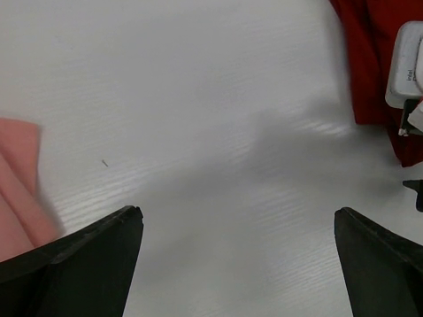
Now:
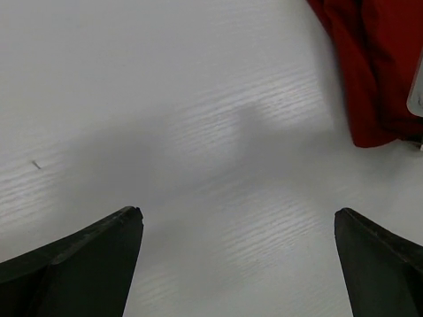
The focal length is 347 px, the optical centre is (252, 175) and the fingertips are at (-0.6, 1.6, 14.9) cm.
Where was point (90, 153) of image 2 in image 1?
[145, 154]
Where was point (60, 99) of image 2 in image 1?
[124, 111]
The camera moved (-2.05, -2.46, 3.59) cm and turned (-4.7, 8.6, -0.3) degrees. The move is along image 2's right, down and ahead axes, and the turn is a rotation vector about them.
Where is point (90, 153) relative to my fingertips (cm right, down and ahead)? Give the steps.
Same point in image 1: (145, 154)
Lens distortion: small
Without the rotation = (145, 154) rotated by (4.7, -8.6, 0.3) degrees = (84, 122)
Disparity in y = 122 - 153 = -31 px
Pixels from centre = 122 - 175 = -53 px
Depth = (focal length * move down - pixels from centre * move ahead) / disparity = (347 * (-2.46) - (-53) * 3.59) / (-31) = (-853.62 - (-190.27)) / (-31) = -663.35 / (-31) = 21.4 cm
Right of the camera = (x - centre x) * depth / focal length = (90 - 252) * 21.4 / 347 = -10.0 cm
Down from the camera = (y - centre y) * depth / focal length = (153 - 175) * 21.4 / 347 = -1.4 cm
Offset = (right, down, depth) - fingertips = (-10.0, -1.4, 21.4) - (-0.6, 1.6, 14.9) = (-9.4, -3.0, 6.5) cm
If I closed now, would that point be between the fingertips? no
